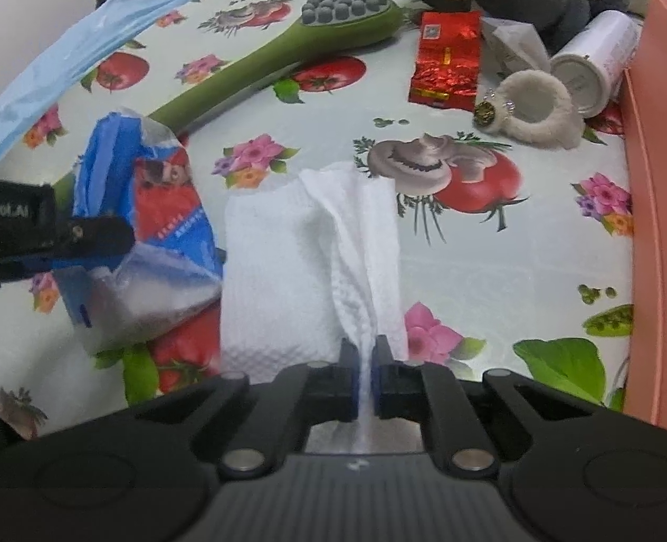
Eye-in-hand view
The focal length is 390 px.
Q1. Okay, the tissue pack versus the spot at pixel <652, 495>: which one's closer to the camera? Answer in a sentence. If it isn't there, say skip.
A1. The tissue pack and the spot at pixel <652, 495> differ in depth, and the closer of them is the spot at pixel <652, 495>.

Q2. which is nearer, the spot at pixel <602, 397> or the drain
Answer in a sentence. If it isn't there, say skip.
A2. skip

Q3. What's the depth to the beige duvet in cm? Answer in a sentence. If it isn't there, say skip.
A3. skip

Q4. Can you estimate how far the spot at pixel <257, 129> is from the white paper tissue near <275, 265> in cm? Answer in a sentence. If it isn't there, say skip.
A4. Going straight from the white paper tissue near <275, 265> to the spot at pixel <257, 129> covers 15.8 centimeters.

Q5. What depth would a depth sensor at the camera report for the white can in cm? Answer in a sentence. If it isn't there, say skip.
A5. The white can sits 22.1 centimeters from the camera.

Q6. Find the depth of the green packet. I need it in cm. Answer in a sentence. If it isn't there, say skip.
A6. skip

